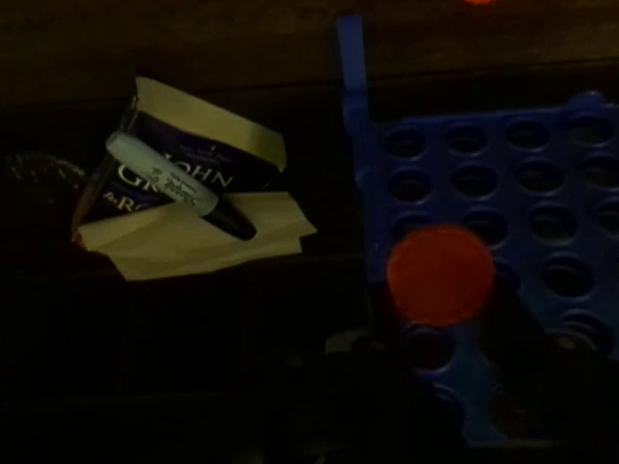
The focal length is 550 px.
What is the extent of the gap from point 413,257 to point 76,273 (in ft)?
1.710

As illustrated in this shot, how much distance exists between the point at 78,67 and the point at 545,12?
0.287 m

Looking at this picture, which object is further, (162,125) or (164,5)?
(162,125)

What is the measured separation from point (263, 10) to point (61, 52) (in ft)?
0.425

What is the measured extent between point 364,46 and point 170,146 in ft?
0.475

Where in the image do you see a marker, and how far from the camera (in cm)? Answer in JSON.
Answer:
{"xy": [162, 173], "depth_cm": 38.8}

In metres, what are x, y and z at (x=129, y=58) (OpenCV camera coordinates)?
(-0.111, -0.107, 0.354)

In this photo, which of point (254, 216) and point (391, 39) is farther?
point (254, 216)

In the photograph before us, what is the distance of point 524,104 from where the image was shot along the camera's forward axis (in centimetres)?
37.5

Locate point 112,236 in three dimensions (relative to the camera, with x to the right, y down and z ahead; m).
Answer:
(-0.164, 0.004, 0.470)

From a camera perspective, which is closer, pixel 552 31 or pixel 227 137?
pixel 552 31

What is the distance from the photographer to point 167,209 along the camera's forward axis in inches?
17.34

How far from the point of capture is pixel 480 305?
0.531ft

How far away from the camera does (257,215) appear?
451 millimetres

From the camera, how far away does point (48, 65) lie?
14.17 inches

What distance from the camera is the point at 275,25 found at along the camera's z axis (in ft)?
1.086

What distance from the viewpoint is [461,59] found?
34.7 cm

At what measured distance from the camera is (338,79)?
1.188ft
